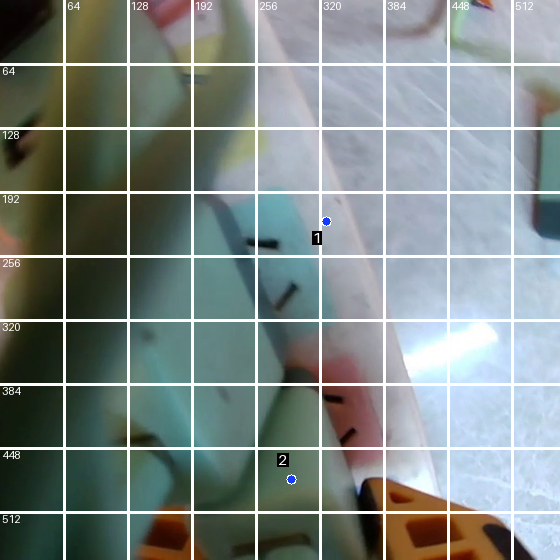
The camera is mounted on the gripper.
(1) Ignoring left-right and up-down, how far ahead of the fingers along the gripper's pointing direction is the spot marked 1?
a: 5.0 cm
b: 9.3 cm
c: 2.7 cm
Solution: c
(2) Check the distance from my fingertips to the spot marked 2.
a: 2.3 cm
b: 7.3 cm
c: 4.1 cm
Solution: c
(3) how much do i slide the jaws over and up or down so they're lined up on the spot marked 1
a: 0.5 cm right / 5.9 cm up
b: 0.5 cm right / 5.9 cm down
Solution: a
